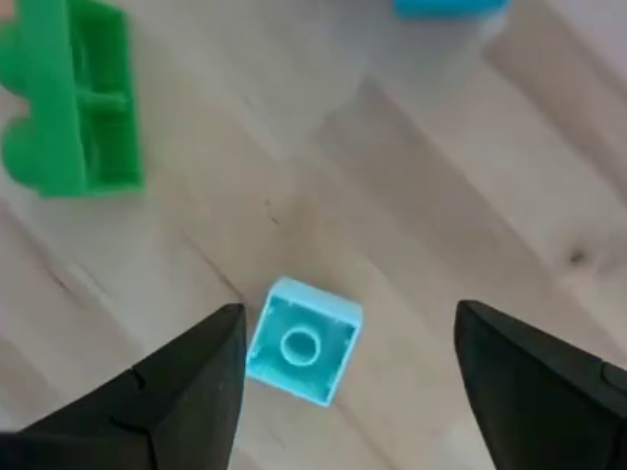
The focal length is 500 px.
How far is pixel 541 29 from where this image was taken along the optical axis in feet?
0.517

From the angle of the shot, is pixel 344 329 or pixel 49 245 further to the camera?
pixel 49 245

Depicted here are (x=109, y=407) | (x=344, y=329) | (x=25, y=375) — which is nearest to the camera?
(x=109, y=407)

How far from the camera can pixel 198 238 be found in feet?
0.612

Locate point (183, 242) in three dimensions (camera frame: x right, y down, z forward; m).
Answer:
(-0.049, 0.003, 0.188)

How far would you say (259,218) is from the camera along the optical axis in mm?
182

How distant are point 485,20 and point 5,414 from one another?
0.802 ft

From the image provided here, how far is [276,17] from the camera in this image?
170 millimetres

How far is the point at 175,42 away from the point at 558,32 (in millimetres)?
127

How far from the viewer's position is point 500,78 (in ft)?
0.531

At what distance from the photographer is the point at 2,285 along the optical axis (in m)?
0.203

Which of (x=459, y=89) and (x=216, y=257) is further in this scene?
(x=216, y=257)

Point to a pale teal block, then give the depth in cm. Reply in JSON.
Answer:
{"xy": [302, 342], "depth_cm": 16.4}

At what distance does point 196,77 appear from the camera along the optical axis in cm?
17.7

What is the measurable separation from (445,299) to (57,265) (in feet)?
0.493

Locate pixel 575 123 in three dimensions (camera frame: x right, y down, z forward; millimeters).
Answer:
(85, -36, 160)

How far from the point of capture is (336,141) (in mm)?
173

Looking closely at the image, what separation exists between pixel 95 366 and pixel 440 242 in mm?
146
